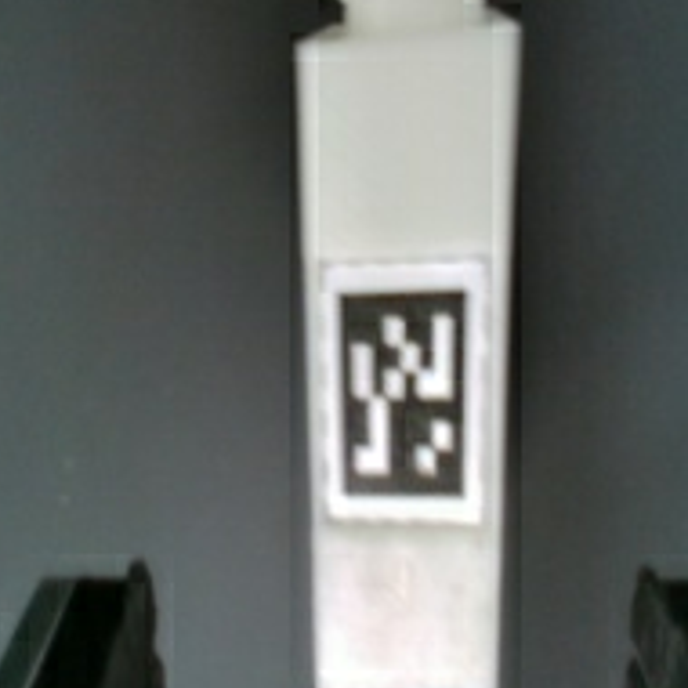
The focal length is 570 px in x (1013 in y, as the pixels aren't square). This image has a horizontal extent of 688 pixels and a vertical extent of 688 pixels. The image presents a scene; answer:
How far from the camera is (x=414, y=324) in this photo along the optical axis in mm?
89

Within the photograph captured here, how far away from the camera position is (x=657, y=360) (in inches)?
4.53

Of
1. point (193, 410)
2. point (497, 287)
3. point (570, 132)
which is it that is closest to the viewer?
point (497, 287)

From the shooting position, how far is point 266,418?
130mm

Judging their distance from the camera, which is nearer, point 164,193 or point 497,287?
point 497,287

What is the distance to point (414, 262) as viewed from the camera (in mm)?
87

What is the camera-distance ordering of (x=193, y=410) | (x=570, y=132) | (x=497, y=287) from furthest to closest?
(x=193, y=410) > (x=570, y=132) > (x=497, y=287)

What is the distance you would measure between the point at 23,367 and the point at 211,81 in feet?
0.203

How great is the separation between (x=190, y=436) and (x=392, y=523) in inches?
2.29

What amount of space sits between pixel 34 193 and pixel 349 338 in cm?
8.1

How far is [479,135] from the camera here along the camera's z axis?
0.269 ft

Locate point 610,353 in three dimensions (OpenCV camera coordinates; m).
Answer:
(0.054, 0.001, 0.116)

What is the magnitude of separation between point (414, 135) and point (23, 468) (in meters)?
0.112

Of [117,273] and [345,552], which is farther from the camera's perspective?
[117,273]

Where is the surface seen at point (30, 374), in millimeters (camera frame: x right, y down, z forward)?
(-74, 4, 137)

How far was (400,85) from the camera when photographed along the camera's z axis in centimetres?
8.2

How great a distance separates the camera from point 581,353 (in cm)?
11.7

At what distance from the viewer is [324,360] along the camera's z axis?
0.092 meters

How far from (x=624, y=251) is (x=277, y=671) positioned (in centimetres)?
9.6

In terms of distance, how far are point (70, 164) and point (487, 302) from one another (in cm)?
9.2

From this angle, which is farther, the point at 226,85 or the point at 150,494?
the point at 150,494

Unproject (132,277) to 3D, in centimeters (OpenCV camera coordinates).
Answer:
(-4.7, -0.8, 12.9)

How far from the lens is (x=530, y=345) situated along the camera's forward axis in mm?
118
